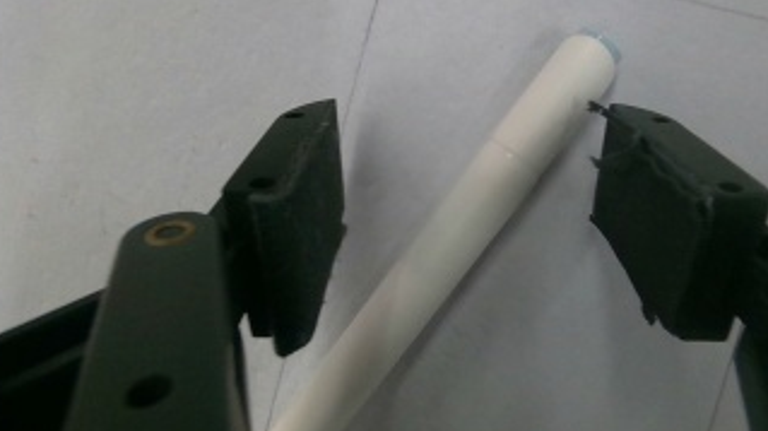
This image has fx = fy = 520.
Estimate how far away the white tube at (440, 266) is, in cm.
10.4
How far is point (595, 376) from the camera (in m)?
0.113
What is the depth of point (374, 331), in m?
0.109
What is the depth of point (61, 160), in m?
0.120
